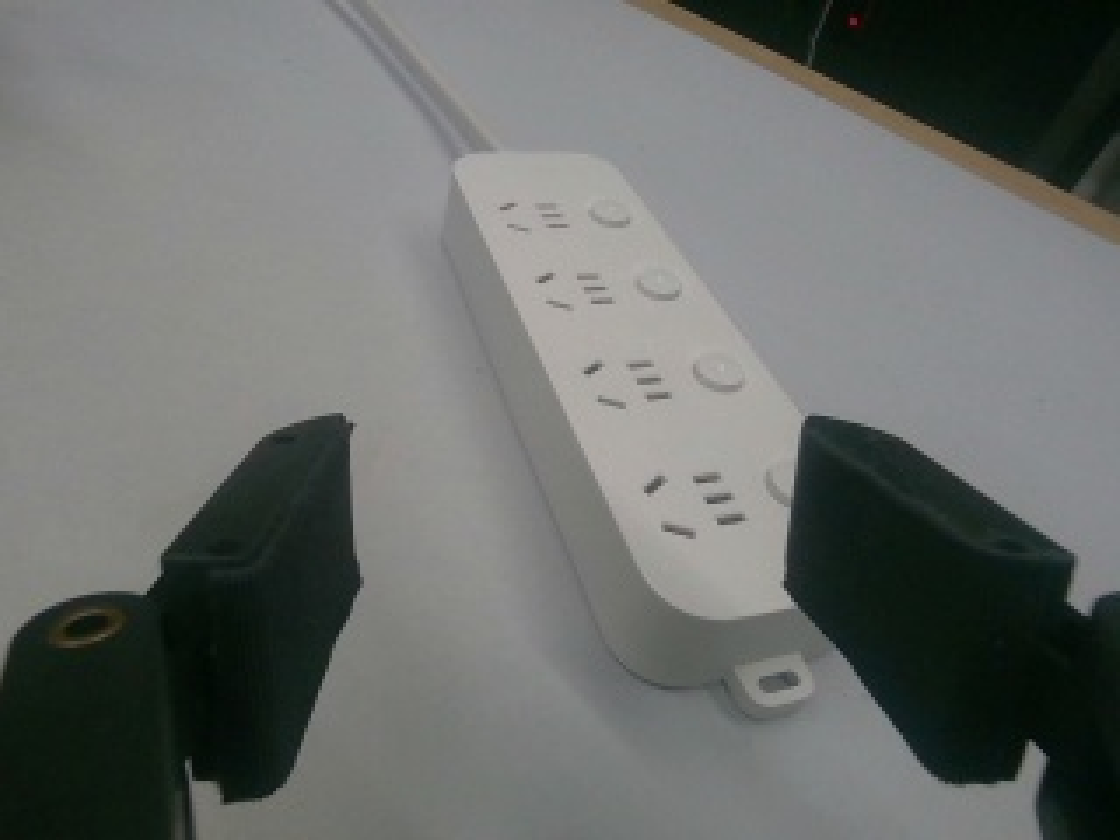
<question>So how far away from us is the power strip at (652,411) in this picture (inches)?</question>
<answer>Depth: 7.9 inches.</answer>
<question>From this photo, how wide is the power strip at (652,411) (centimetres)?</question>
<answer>About 7.1 centimetres across.</answer>
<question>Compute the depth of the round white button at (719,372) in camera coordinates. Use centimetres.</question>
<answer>I'd say 21.3 centimetres.</answer>
